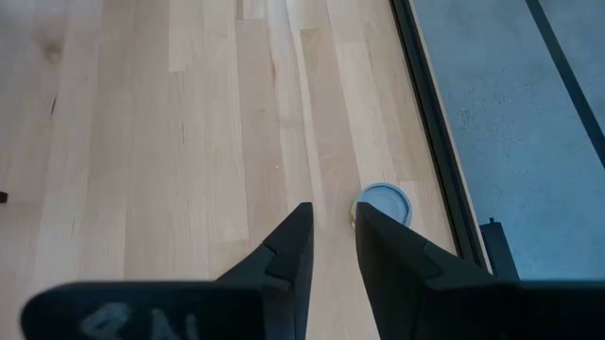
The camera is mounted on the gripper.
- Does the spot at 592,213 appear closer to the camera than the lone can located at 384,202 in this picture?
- no
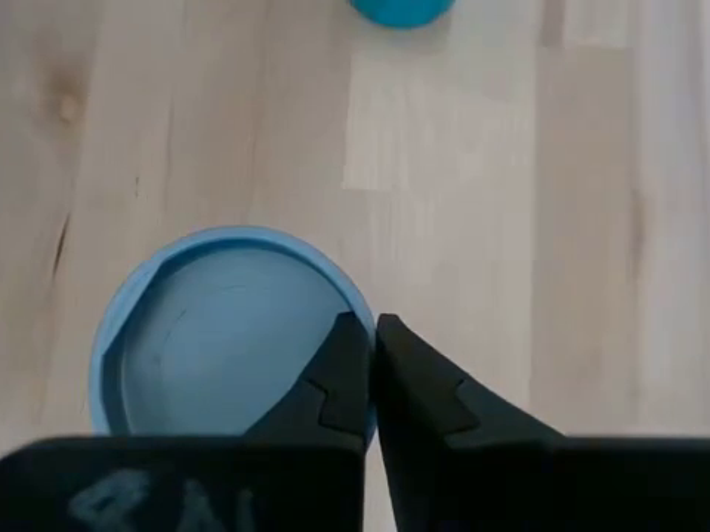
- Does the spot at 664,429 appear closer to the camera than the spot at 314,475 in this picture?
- no
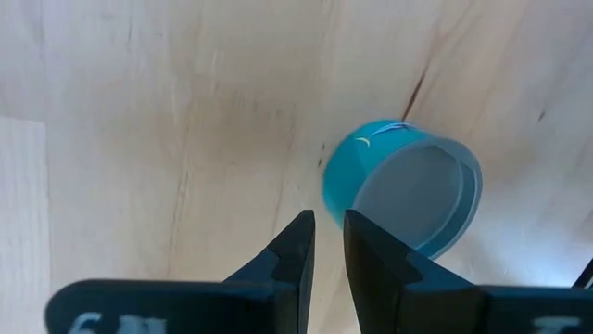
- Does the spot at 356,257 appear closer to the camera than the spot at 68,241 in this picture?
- yes
